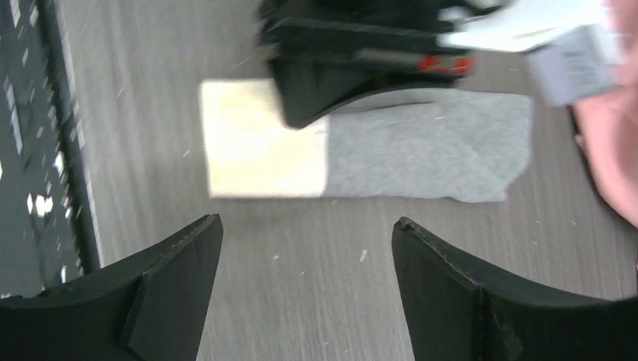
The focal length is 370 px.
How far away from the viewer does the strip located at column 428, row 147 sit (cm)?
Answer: 30.3
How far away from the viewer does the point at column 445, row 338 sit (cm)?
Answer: 9.2
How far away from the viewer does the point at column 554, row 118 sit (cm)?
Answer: 38.5
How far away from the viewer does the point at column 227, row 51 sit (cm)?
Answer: 24.7
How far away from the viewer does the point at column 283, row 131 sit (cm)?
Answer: 25.9
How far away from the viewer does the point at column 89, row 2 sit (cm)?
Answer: 21.4
